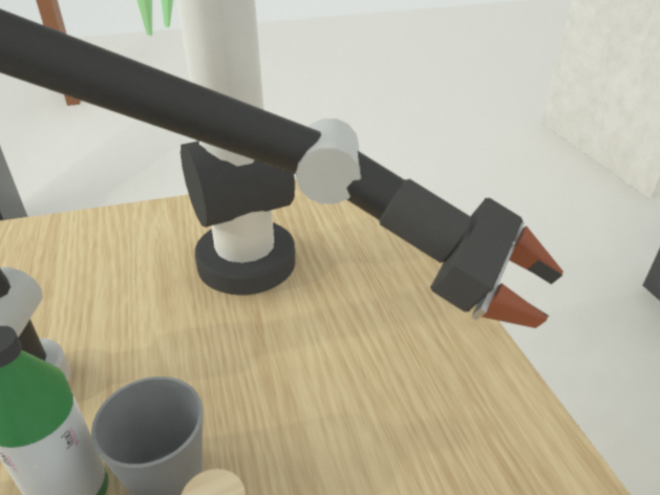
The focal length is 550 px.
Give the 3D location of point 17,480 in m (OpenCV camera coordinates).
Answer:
(-0.249, 0.186, 0.431)

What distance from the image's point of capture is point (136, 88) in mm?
428

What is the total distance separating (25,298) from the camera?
52.7 centimetres

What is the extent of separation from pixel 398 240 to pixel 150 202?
1.320 ft

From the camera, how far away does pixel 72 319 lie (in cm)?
67.3

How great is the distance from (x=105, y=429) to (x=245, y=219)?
298 mm

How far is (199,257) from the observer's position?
28.26 inches

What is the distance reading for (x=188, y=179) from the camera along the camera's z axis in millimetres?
677

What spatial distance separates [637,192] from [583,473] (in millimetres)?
2158

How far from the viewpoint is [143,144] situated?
270.3 centimetres

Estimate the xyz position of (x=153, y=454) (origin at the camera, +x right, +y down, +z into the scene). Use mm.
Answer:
(-167, 196, 516)

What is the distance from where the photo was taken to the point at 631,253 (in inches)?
79.24

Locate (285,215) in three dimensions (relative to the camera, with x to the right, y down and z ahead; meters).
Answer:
(-0.069, -0.050, 0.862)

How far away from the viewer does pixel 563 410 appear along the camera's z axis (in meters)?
0.572

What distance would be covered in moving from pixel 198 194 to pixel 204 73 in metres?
0.137

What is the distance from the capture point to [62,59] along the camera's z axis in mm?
405
